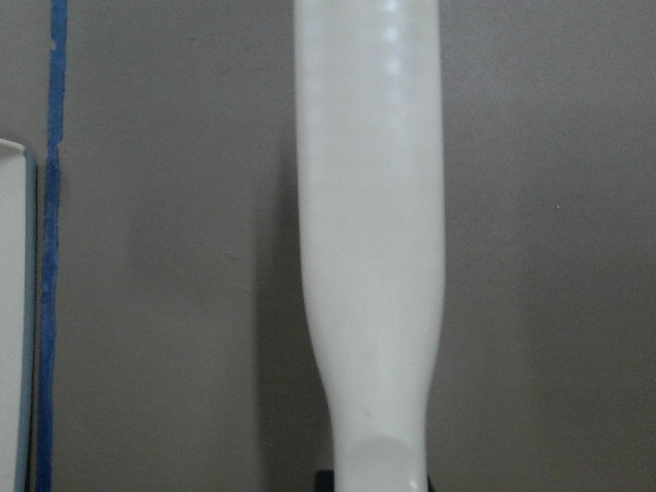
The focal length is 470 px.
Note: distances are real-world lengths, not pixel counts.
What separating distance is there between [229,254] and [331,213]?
0.164 metres

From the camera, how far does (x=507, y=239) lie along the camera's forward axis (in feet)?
0.860

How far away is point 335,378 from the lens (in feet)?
0.403

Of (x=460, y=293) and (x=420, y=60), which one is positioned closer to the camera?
(x=420, y=60)

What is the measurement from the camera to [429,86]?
0.417 ft

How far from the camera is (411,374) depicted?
12.1 centimetres

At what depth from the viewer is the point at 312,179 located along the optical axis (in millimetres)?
125

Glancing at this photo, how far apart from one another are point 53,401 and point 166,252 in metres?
0.112

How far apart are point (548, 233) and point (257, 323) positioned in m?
0.170

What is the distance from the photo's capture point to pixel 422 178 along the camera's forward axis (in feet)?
0.405

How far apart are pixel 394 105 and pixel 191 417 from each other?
0.226m

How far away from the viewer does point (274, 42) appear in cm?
27.3

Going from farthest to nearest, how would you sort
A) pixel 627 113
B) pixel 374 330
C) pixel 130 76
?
pixel 130 76, pixel 627 113, pixel 374 330

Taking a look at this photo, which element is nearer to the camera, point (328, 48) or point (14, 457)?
point (328, 48)

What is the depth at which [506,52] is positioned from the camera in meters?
0.263

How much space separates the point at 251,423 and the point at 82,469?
0.105 meters

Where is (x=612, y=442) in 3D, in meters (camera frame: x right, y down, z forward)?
(0.154, 0.108, 0.257)

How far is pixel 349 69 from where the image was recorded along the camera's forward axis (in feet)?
0.398

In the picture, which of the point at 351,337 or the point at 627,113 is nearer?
the point at 351,337

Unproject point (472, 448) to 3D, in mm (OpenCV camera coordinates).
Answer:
(79, 113, 262)

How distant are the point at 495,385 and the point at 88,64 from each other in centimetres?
29.9

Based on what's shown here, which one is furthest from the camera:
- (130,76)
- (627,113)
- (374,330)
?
(130,76)

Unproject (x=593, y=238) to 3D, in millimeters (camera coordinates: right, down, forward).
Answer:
(145, -3, 259)
